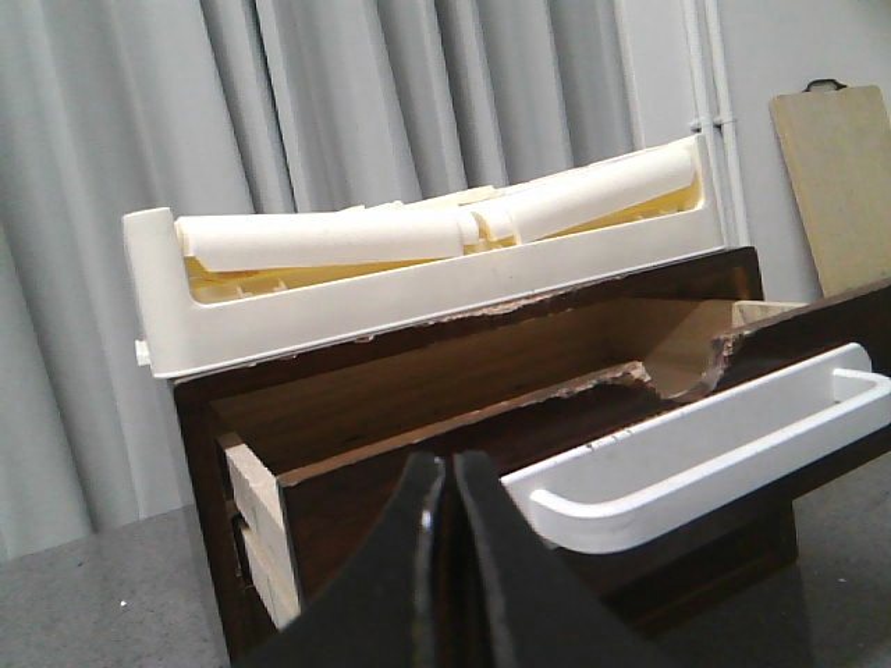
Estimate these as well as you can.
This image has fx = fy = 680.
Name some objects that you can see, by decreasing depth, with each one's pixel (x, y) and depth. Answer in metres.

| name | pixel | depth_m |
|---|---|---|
| wooden cutting board | [836, 145] | 1.318 |
| white pipe | [727, 118] | 1.210 |
| grey curtain | [110, 109] | 0.769 |
| white pipe | [556, 205] | 0.373 |
| white pipe | [290, 240] | 0.310 |
| white plastic trough | [184, 336] | 0.292 |
| white plastic trough | [617, 491] | 0.235 |

